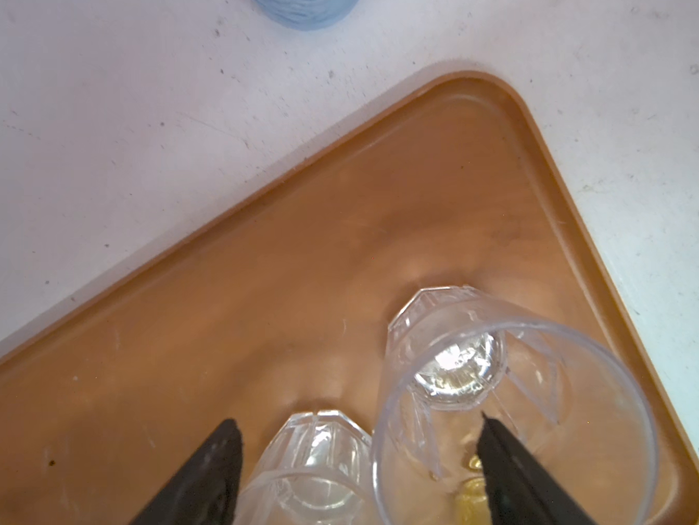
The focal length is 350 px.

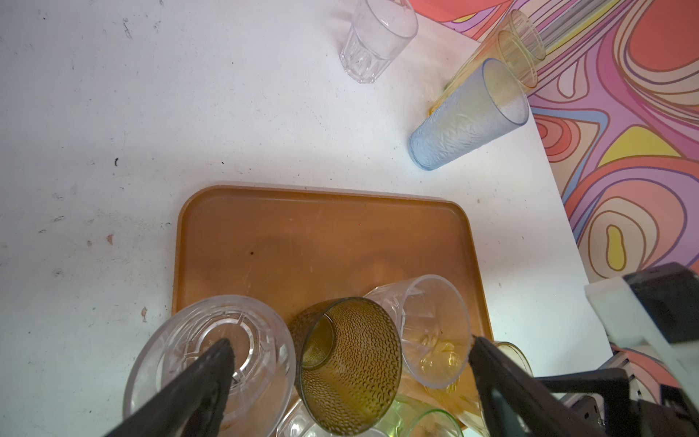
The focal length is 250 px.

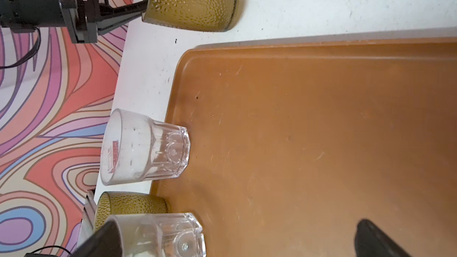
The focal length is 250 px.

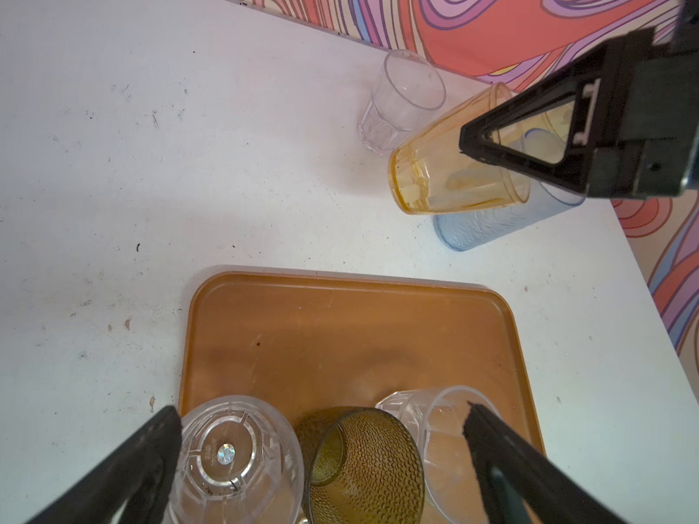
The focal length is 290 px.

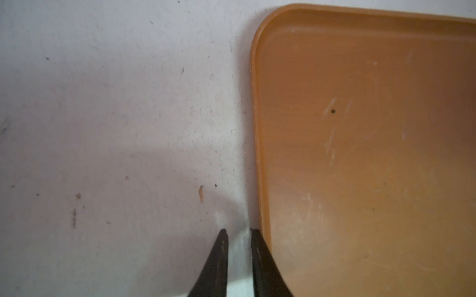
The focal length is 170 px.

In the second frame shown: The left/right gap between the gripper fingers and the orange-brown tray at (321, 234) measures 3 cm left.
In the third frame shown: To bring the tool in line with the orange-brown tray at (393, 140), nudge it right.
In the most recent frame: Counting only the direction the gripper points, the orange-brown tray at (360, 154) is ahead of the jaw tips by 4 cm.
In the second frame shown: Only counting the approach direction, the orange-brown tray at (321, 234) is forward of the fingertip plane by 18 cm.
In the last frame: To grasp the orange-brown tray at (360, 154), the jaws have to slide right.
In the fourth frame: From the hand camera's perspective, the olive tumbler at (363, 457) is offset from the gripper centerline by 15 cm down.
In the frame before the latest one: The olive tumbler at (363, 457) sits 24 cm from the camera.
